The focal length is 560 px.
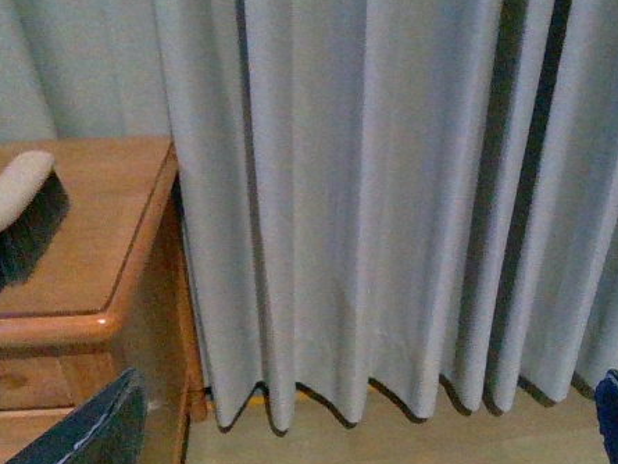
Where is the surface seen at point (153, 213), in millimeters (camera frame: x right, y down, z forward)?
(-155, -18, 560)

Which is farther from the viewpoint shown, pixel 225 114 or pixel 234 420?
pixel 234 420

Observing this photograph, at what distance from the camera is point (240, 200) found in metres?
0.788

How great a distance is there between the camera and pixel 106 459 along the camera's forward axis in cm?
8.4

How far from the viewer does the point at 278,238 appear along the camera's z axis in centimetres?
77.0

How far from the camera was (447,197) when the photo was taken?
0.761m

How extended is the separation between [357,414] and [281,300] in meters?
0.259

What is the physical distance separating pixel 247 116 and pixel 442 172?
273 millimetres

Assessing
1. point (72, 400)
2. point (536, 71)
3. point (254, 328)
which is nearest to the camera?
point (72, 400)

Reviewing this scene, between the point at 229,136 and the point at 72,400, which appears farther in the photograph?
the point at 229,136

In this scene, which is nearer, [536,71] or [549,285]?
[536,71]

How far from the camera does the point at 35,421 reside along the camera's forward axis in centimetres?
45.4

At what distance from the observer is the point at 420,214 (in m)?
0.816

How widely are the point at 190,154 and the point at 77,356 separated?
1.110 ft

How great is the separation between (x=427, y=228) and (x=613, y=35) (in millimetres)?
344

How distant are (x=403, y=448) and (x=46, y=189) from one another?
666mm

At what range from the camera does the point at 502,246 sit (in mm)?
806

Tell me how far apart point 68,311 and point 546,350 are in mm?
808

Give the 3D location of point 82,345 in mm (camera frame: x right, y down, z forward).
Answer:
(-174, 87, 423)

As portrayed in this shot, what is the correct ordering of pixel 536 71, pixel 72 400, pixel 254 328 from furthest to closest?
1. pixel 254 328
2. pixel 536 71
3. pixel 72 400

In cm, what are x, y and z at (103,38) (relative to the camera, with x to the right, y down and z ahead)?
(-25.7, -24.2, 71.2)

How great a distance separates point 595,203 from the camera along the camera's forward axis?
80.0cm

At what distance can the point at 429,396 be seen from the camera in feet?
2.985
